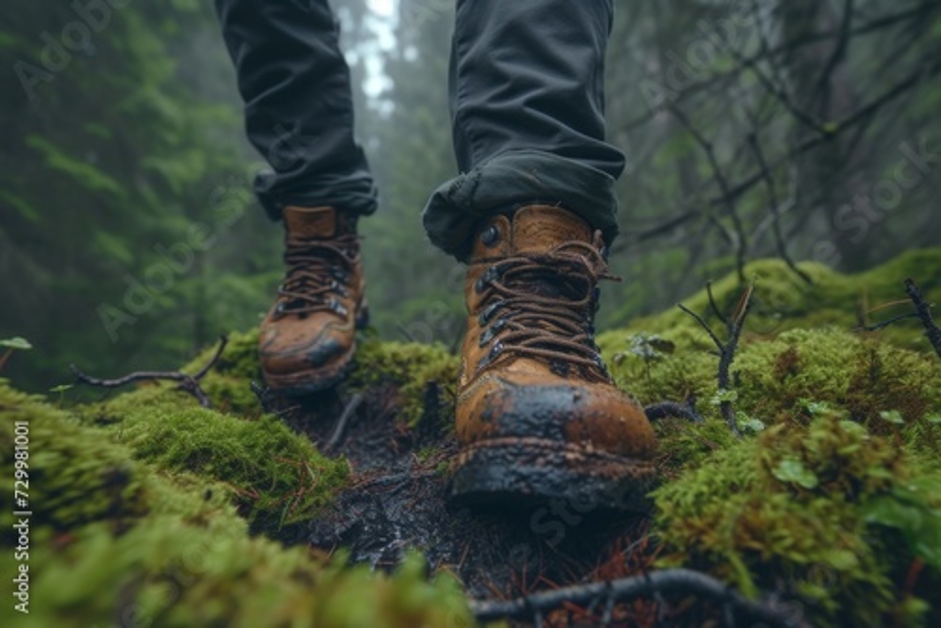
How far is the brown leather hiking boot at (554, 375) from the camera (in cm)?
41.8
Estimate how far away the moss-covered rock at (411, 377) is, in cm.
73.0
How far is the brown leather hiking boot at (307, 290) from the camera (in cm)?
69.7
